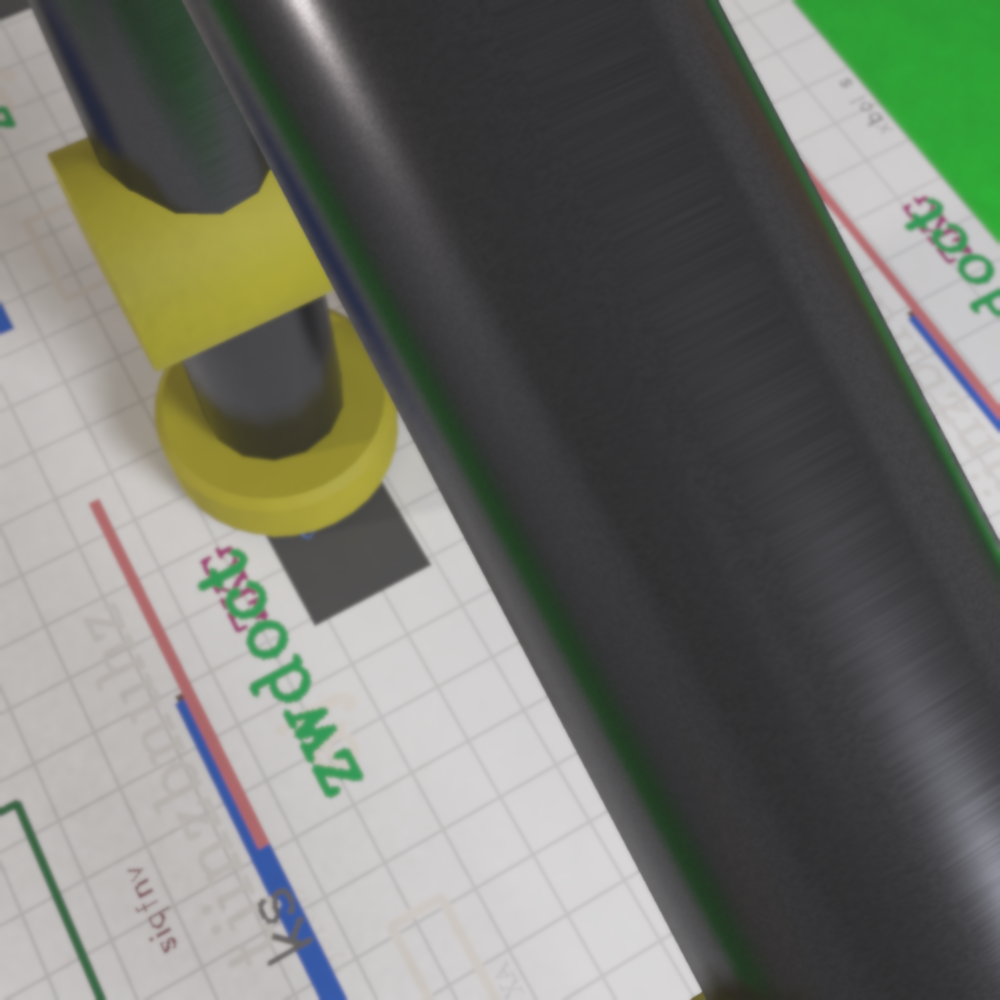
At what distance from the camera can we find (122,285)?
41.7cm

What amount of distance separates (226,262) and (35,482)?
0.220 m

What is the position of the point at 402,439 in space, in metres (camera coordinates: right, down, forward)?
(-0.044, -0.027, 0.610)

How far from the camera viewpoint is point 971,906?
0.479 ft

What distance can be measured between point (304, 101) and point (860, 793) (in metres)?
0.098

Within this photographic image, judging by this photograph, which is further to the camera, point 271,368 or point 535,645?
point 271,368

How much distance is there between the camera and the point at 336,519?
1.927 ft

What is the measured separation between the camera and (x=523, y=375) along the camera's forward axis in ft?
0.490

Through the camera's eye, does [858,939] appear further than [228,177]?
No

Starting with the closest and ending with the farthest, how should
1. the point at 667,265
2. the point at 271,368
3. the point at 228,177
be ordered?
the point at 667,265 → the point at 228,177 → the point at 271,368

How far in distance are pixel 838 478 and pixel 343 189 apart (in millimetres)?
64

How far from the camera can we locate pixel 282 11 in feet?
0.501

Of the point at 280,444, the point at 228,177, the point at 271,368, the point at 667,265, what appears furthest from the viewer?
the point at 280,444

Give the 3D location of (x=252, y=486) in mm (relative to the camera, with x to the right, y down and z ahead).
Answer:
(-102, -6, 562)

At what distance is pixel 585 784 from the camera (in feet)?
1.800

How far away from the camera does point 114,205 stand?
0.414 metres

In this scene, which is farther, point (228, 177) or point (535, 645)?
point (228, 177)

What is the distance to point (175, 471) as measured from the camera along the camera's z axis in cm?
57.0

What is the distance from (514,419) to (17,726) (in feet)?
1.513

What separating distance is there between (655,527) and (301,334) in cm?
36.4

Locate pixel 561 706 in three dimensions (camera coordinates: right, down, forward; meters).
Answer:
(0.007, 0.025, 0.166)

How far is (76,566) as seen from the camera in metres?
0.584

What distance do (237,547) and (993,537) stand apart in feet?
1.499
